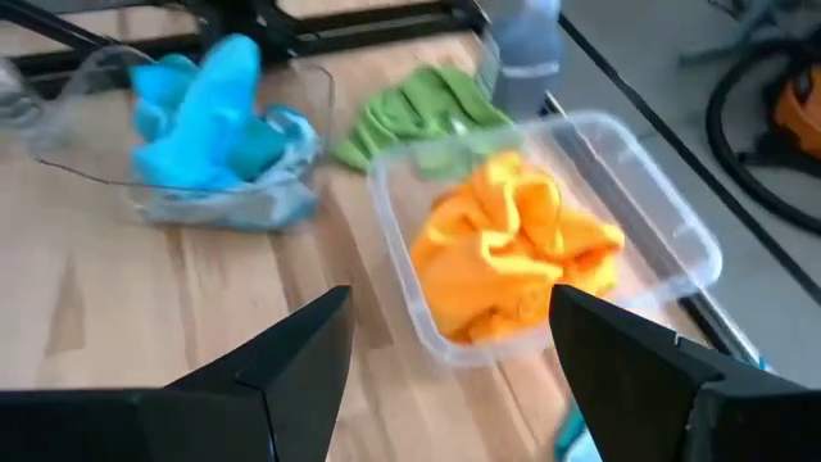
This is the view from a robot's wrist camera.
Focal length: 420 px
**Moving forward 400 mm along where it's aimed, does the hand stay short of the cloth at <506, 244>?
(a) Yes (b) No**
(b)

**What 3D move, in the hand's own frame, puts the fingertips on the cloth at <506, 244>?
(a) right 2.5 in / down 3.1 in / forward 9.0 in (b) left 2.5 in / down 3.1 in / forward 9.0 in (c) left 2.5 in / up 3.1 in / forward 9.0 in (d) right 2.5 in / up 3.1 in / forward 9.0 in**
(a)

